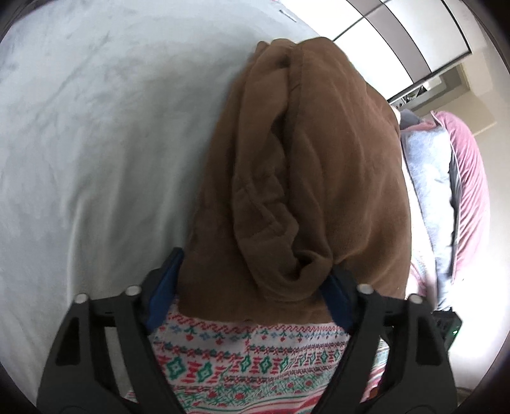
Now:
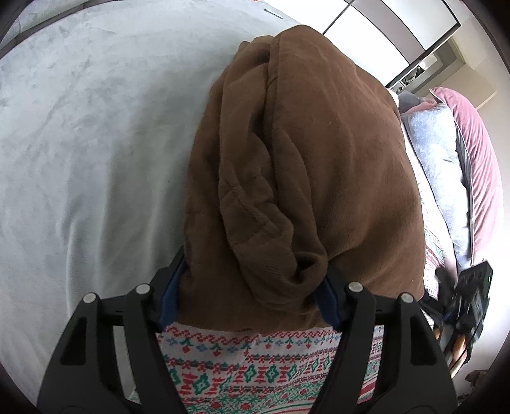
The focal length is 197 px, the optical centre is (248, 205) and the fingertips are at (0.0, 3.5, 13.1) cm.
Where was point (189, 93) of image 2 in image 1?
[206, 84]
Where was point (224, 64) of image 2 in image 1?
[242, 61]
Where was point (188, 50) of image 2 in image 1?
[208, 41]
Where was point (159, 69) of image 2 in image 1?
[179, 56]
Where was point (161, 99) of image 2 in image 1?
[179, 86]
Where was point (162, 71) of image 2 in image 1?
[181, 58]
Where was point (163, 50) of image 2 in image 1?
[183, 37]
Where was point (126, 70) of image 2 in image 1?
[145, 51]
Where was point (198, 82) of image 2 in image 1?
[216, 74]
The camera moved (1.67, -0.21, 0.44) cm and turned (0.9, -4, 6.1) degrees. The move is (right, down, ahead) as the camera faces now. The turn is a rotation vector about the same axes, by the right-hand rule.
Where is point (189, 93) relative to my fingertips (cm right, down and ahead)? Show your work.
In image 1: (206, 84)
Lens distortion: too large to triangulate
Estimated depth ≈ 16.7 cm
Right of the camera ≈ -5.9 cm
Down from the camera ≈ -11.2 cm
Offset = (right, down, depth) − fingertips = (-5.9, -11.2, 16.7) − (0.0, 3.5, 13.1) = (-5.9, -14.7, 3.6) cm
Is that point where the fingertips would close? no
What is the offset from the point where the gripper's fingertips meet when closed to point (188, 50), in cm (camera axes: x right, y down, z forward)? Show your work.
In image 1: (208, 41)
Lens distortion: significant, but it mostly cancels in the depth
Without the rotation = (208, 41) rotated by (-0.9, 4, -6.1) degrees = (206, 53)
Shift in x = 206 − 188 = 18 px
Pixels from centre = 206 − 248 = -42 px
Depth = (focal length × move right − pixels from centre × move ahead) / shift = (197 × 1.67 − (-42) × 0.44) / 18 = (328.99 − (-18.48)) / 18 = 347.47 / 18 = 19.3 cm
Right of the camera ≈ -7.9 cm
Down from the camera ≈ -20.7 cm
Offset = (right, down, depth) − fingertips = (-7.9, -20.7, 19.3) − (0.0, 3.5, 13.1) = (-7.9, -24.2, 6.2) cm
Is that point where the fingertips would close? no
